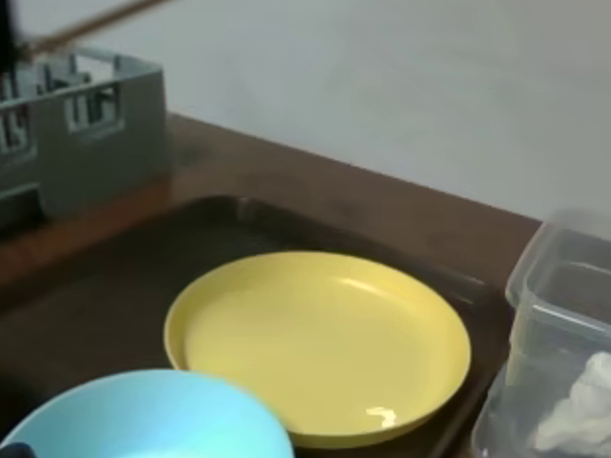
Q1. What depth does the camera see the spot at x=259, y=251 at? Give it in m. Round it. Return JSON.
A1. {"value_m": 0.50}

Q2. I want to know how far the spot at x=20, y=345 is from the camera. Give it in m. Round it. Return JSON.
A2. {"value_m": 0.39}

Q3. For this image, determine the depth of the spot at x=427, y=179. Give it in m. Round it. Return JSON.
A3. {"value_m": 0.65}

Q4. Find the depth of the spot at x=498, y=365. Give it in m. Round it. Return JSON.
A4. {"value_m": 0.39}

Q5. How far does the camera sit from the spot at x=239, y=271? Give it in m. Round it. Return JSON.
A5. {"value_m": 0.45}

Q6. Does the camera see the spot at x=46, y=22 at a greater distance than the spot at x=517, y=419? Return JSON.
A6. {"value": true}

